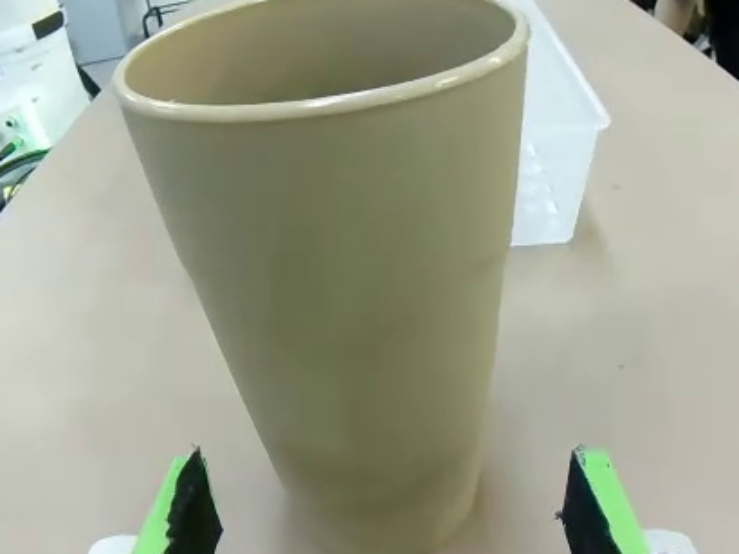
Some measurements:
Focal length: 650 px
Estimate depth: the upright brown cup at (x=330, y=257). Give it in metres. Its depth is about 0.112 m.
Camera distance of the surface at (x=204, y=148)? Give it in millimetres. It's about 100 mm away.
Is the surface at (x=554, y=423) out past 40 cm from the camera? No
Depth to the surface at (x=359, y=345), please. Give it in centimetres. I'd estimate 12.7 cm.
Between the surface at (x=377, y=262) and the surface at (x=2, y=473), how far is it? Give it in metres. Best guess: 0.218 m.
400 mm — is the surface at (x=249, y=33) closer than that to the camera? Yes
